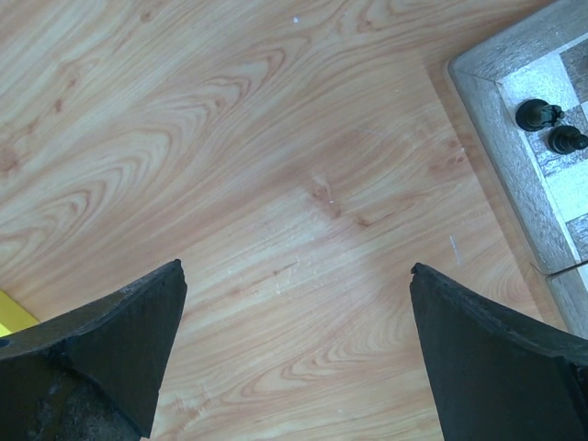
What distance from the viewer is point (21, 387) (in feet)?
0.20

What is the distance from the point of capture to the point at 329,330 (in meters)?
0.31

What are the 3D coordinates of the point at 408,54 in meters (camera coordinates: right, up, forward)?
(0.071, 0.102, 0.244)

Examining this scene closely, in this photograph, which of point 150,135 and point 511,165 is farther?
point 150,135

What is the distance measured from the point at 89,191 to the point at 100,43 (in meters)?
0.11

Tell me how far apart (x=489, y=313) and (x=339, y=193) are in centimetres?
18.6

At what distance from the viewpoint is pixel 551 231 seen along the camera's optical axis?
23.2 centimetres

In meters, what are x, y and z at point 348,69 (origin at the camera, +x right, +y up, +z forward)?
(0.035, 0.096, 0.253)

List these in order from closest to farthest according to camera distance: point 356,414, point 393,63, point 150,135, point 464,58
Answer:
point 464,58 → point 393,63 → point 150,135 → point 356,414

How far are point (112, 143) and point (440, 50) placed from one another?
0.774 feet

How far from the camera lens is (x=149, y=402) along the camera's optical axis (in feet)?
0.38

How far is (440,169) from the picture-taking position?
0.26 metres

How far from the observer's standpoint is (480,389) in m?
0.09

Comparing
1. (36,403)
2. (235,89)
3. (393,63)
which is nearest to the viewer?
(36,403)

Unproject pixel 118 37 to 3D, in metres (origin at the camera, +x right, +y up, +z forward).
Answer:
(-0.120, 0.126, 0.275)

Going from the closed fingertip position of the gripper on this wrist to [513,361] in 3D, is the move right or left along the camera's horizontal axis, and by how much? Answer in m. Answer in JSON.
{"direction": "right", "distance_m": 0.043}

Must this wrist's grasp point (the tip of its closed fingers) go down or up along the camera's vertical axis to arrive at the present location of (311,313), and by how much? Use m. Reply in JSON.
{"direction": "down", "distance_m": 0.053}

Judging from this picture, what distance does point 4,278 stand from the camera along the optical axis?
351 millimetres

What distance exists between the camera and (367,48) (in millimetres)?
248

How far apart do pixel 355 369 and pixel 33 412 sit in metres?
0.28

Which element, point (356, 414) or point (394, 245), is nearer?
point (394, 245)

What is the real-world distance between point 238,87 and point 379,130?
99mm

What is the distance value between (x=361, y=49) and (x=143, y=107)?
0.513 ft

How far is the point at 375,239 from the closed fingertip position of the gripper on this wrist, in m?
0.14

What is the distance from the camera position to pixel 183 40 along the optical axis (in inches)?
10.52

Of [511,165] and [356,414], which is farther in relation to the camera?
[356,414]

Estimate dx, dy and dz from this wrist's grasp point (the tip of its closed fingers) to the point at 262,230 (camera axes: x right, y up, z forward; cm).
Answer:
(-2.5, 1.2, 14.5)
